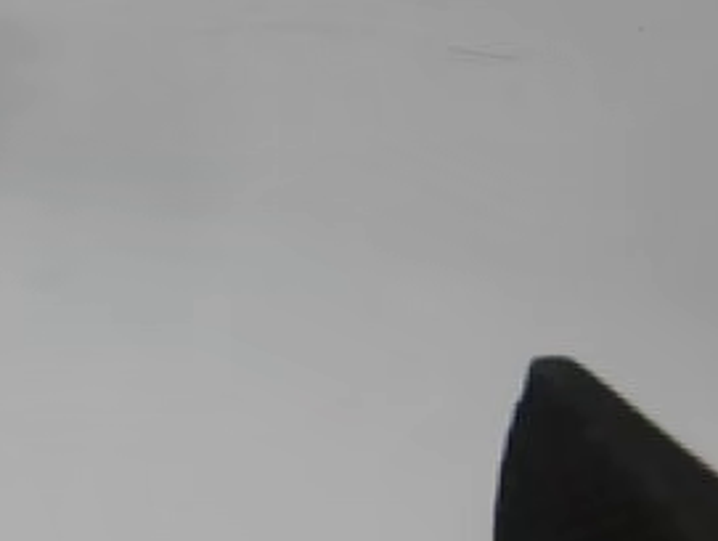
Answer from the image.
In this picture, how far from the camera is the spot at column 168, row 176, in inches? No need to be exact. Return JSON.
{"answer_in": 17}

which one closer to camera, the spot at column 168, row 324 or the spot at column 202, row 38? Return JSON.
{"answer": "spot at column 168, row 324"}

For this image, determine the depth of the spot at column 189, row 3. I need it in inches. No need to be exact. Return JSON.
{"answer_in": 19}

